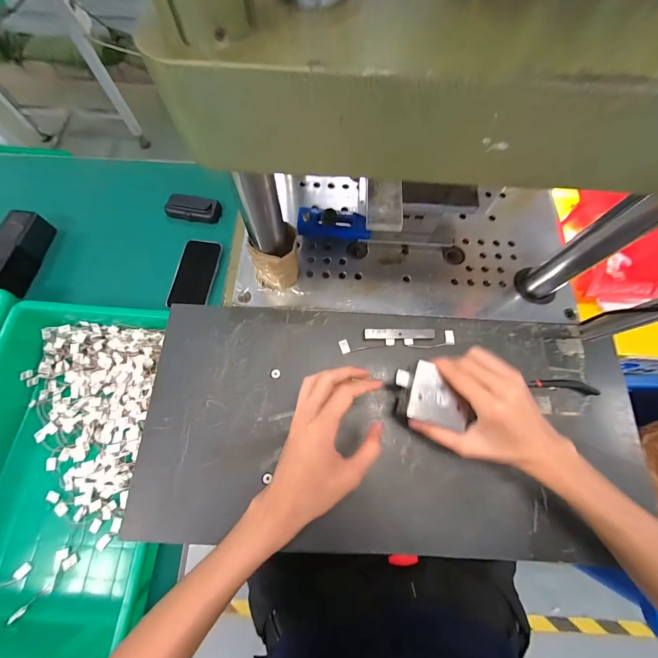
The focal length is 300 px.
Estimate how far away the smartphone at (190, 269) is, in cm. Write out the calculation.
Edge pixels: (206, 241), (185, 304)
True size parallel to the image plane: about 12.4 cm
Apparent size = sqrt((206 - 185)^2 + (304 - 241)^2) = 66 px
Distance from the camera = focal length * true size / apparent size = 300 * 12.4 / 66 = 56.4 cm
